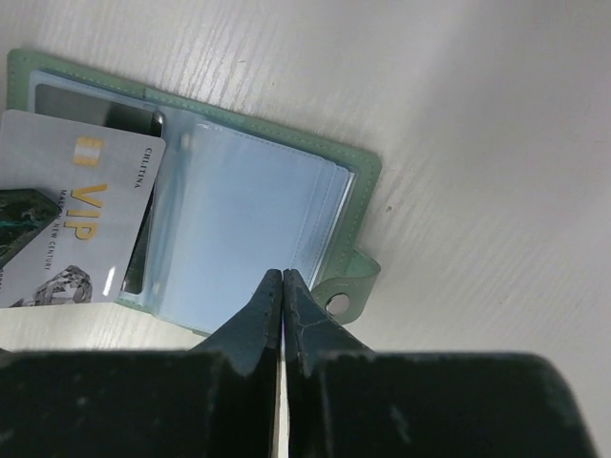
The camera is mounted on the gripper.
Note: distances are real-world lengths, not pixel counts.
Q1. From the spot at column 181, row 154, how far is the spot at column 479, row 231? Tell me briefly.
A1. About 12.9 cm.

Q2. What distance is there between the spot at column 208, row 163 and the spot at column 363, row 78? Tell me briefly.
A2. Looks like 7.0 cm.

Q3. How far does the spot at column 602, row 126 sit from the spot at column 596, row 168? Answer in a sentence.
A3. The distance is about 1.6 cm.

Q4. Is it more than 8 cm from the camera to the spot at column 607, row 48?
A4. yes

